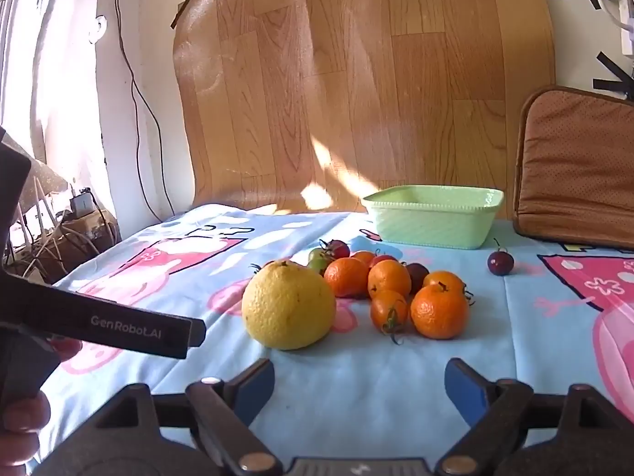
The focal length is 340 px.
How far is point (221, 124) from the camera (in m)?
0.631
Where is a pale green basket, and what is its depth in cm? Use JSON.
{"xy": [420, 215], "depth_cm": 37.8}
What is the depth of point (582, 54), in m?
0.372
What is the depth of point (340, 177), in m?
0.613
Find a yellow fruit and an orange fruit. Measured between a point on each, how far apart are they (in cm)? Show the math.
Yellow fruit: pixel (288, 304), depth ≈ 21.3 cm
Orange fruit: pixel (438, 310), depth ≈ 22.0 cm
Offset in the image plane ≈ 9.7 cm
Depth offset = 22.0 − 21.3 = 0.7 cm
Distance = √(offset in the image plane² + depth offset²) = √(9.7² + 0.7²) = 9.7 cm
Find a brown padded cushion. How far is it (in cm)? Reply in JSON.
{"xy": [606, 169], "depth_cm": 42.9}
